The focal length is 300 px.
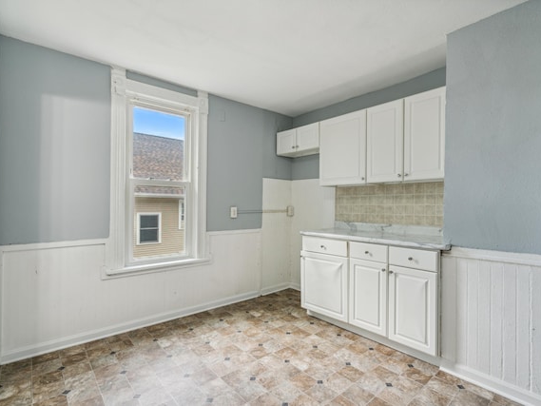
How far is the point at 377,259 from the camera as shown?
2486mm

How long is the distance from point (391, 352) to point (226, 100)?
310 cm

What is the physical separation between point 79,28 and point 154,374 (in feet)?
8.30

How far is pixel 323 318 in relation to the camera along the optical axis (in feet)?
9.92

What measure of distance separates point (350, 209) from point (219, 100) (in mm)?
2008

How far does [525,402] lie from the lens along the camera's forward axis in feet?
5.78

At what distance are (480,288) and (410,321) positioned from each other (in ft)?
1.88

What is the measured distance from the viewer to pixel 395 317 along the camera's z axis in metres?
2.36

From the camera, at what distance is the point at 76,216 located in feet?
8.35

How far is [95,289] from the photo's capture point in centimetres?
264

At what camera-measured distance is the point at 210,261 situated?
3.40m

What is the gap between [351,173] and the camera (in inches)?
120

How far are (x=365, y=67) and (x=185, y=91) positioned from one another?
186 centimetres

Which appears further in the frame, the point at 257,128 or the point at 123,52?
the point at 257,128

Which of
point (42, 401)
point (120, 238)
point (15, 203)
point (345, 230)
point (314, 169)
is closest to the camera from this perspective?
point (42, 401)

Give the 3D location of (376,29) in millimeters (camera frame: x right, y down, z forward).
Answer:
(762, -1247, 2108)

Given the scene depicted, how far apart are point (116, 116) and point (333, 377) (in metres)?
2.81

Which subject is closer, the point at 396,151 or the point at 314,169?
the point at 396,151

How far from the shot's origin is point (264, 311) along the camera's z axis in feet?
10.8

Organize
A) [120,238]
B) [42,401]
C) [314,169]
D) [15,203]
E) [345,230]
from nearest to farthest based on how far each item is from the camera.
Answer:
[42,401] < [15,203] < [120,238] < [345,230] < [314,169]

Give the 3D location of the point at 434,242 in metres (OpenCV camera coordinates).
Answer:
(1.25, 0.31, 2.23)

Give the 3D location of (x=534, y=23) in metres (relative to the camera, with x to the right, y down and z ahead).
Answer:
(1.62, -1.10, 1.77)

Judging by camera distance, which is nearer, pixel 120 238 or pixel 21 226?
pixel 21 226
